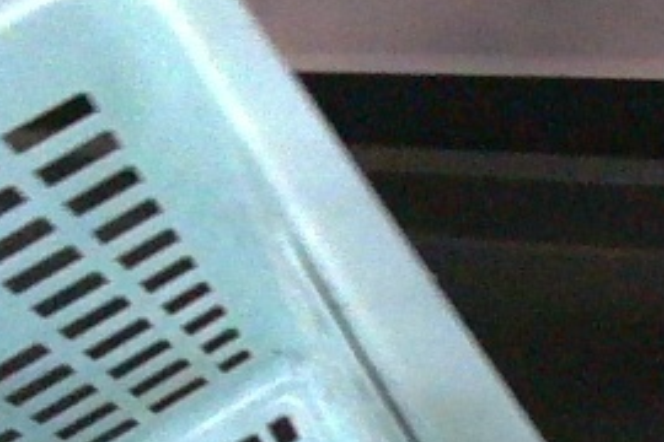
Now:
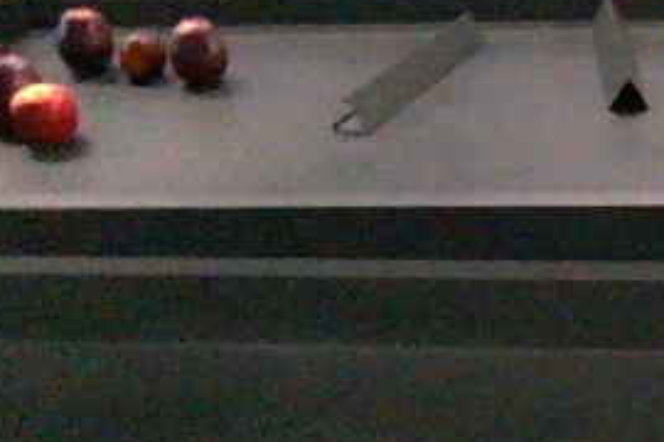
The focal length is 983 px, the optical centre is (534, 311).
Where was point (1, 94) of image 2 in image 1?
out of view
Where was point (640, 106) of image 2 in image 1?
out of view
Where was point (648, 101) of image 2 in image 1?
out of view
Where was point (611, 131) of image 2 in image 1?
out of view
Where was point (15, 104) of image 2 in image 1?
out of view
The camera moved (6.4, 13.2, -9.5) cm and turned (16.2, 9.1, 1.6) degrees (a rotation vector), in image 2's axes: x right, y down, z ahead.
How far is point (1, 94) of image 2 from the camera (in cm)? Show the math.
Same point in image 1: out of view, so can't triangulate
Depth by eye ≈ 121.4 cm
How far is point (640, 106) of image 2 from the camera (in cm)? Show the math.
Same point in image 1: out of view, so can't triangulate
Depth by eye ≈ 121.3 cm
